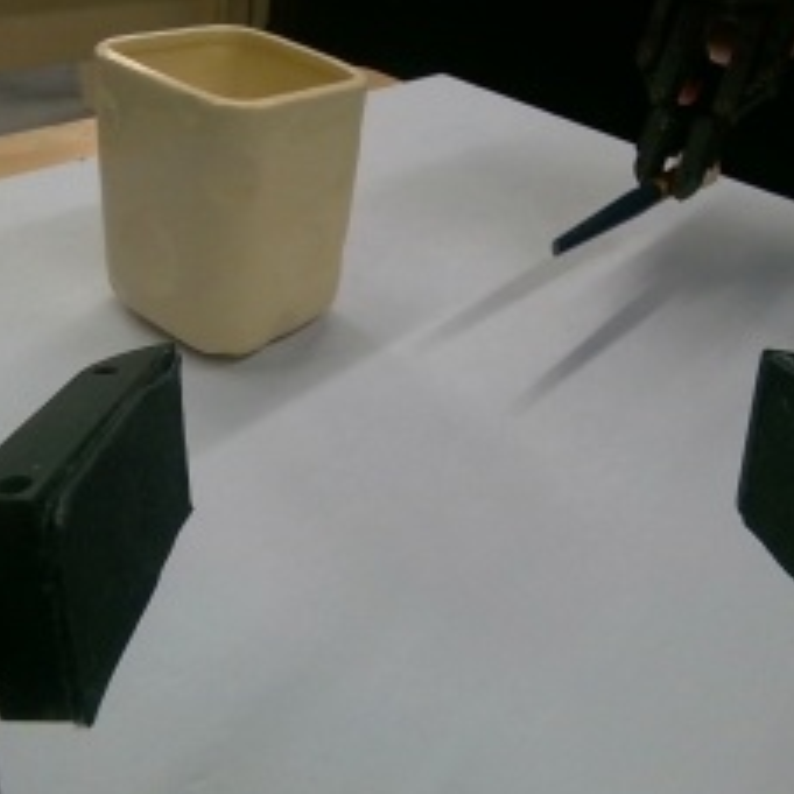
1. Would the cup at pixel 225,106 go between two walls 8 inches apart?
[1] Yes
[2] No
1
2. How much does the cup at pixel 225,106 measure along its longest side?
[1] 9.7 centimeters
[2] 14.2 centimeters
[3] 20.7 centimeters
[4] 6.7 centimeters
2
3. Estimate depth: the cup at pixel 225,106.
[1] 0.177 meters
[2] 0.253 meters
2
